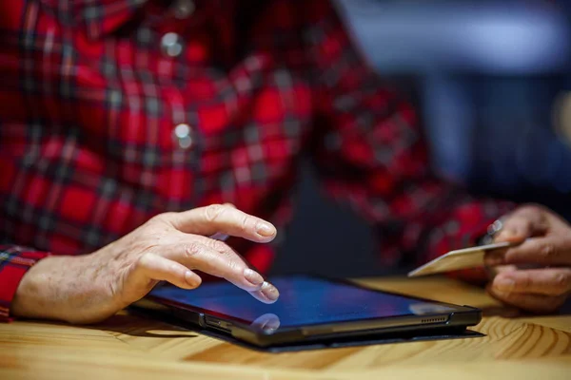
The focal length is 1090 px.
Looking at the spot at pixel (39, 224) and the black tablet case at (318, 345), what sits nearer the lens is the black tablet case at (318, 345).
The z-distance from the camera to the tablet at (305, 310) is 77 cm.
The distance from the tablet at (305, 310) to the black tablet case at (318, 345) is 5 cm.
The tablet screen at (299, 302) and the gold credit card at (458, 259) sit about 14 cm from each other.
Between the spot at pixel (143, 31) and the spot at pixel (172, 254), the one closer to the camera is the spot at pixel (172, 254).
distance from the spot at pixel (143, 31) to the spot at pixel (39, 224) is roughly 22 cm
